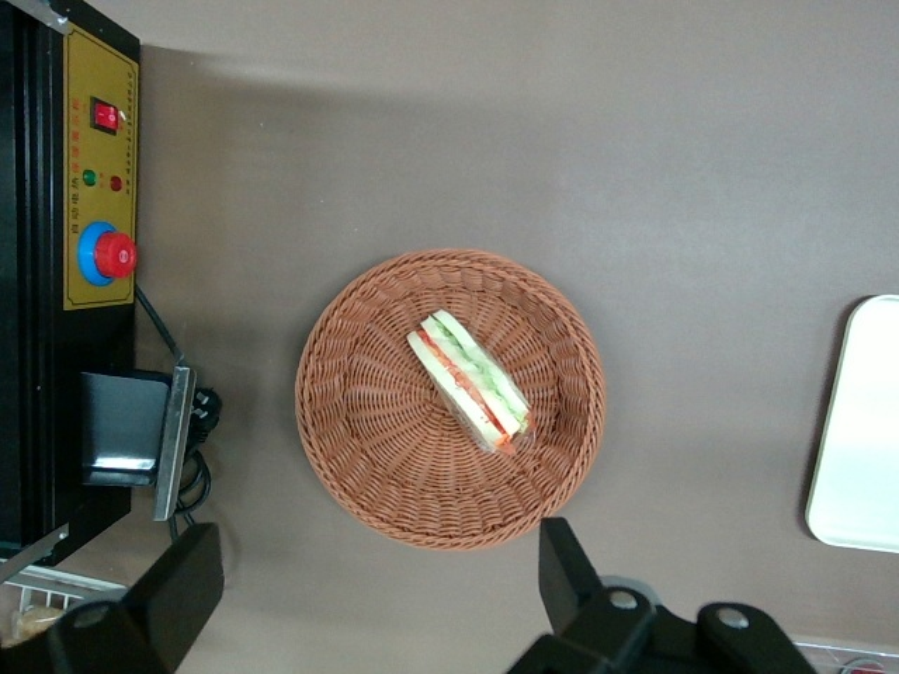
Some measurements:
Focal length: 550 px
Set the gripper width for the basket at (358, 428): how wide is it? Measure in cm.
Approximately 29.3 centimeters
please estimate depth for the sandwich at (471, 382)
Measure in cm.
Approximately 46.9 centimeters
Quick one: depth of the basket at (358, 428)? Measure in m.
Approximately 0.563 meters
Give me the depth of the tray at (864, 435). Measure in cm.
Approximately 55.9 centimeters
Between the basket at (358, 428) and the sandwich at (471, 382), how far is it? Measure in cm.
Approximately 15.7 centimeters
